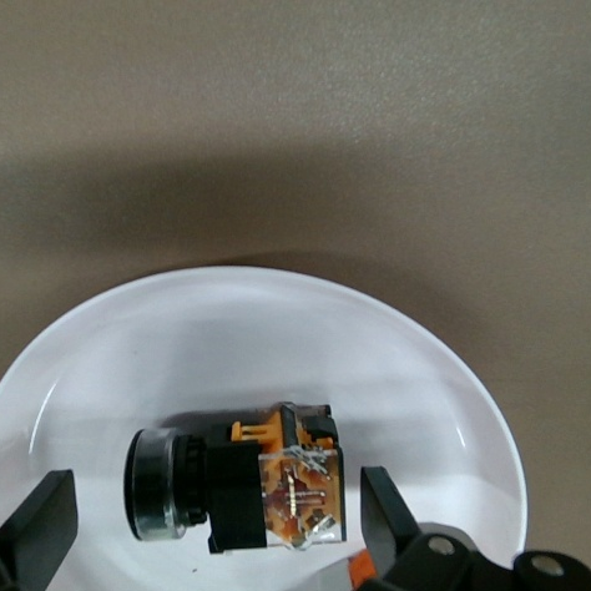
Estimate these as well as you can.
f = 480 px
Right now, the orange switch at column 236, row 486 is 22 mm from the gripper tips.
